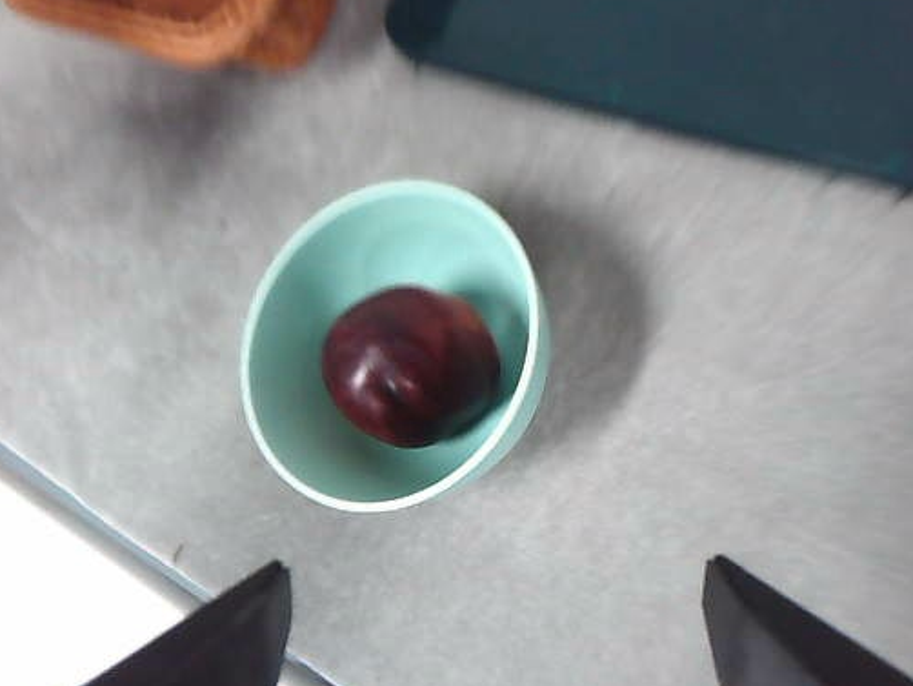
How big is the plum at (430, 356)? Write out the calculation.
Actual size: about 6.2 cm
Edge pixels: (335, 404), (486, 328)
Size in the image = sqrt((486 - 335)^2 + (404 - 328)^2) = 169 px
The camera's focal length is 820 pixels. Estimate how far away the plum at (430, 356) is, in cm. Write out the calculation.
Distance from the camera = focal length * actual size / size in the image = 820 * 6.2 / 169 = 30.1 cm
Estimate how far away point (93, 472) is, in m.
0.405
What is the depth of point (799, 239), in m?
0.293
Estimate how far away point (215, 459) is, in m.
0.377
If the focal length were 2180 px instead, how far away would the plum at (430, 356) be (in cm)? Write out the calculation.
Distance from the camera = focal length * actual size / size in the image = 2180 * 6.2 / 169 = 80.0 cm
